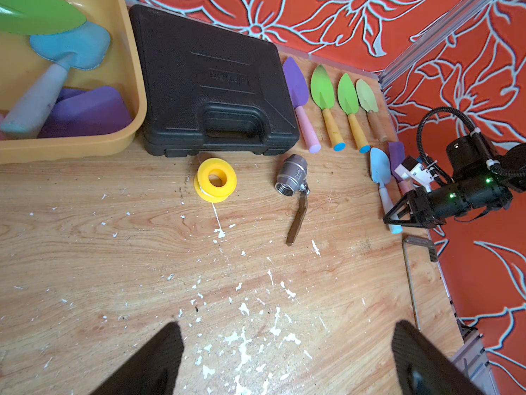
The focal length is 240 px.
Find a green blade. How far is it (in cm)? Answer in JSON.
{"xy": [365, 93], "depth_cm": 65.0}
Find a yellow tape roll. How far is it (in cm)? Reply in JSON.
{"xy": [215, 166], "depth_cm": 35.0}
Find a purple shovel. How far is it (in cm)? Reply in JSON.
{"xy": [297, 84], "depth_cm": 51.2}
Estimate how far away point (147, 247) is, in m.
0.301
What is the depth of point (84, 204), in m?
0.279
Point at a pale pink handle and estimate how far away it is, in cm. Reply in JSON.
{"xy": [313, 144], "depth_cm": 45.4}
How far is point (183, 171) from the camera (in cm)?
34.9
